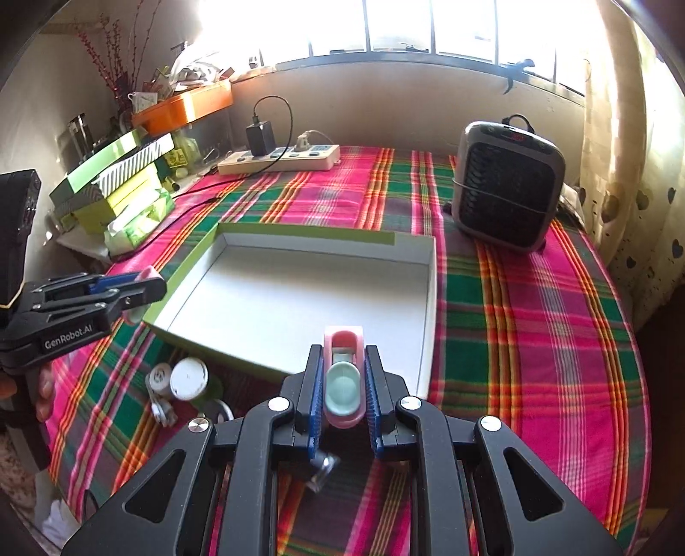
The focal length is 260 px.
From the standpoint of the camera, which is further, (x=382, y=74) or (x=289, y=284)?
(x=382, y=74)

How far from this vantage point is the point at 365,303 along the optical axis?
0.23m

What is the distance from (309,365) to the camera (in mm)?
102

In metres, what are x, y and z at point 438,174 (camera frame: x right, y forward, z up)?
(0.164, 0.396, 0.190)

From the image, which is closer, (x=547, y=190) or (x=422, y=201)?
(x=547, y=190)

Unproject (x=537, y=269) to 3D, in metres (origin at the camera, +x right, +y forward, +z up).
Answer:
(0.219, 0.235, 0.019)

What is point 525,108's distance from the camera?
0.35 metres

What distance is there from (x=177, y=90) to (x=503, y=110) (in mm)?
705

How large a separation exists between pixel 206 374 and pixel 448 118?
609mm

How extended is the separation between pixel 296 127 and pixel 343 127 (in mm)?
125

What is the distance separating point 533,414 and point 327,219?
0.986ft

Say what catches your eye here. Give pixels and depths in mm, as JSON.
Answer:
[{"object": "heater", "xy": [507, 188], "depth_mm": 208}, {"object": "power strip", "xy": [308, 161], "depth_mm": 423}]

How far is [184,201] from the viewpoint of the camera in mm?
427

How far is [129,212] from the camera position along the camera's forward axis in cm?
32.7

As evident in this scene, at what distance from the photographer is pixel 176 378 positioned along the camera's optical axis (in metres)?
0.16

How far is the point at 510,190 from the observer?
0.21 metres

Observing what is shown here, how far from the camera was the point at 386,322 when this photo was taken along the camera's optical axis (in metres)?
0.21

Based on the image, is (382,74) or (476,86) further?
(382,74)
